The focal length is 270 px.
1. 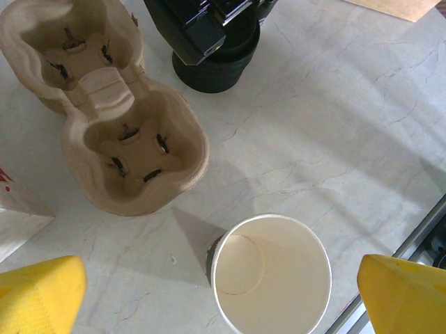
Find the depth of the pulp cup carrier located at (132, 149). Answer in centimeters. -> 26.6 cm
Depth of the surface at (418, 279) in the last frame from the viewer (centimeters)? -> 7.1 cm
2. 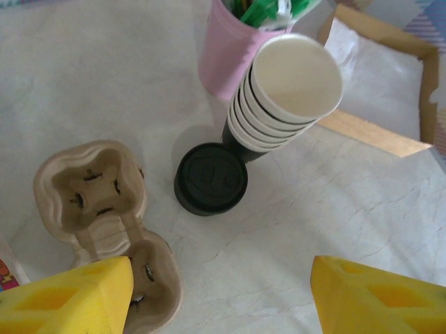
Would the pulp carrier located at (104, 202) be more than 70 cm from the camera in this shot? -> No
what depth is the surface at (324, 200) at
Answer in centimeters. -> 43.6 cm
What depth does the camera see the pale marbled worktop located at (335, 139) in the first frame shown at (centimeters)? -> 35.7 cm
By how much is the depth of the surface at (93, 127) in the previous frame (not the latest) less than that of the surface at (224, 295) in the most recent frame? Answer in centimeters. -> 13.2 cm
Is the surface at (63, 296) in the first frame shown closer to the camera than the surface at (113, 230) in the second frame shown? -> Yes
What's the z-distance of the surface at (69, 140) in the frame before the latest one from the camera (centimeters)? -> 21.5 cm
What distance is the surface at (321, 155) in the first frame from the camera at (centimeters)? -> 34.7 cm
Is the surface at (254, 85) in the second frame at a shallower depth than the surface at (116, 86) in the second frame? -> Yes
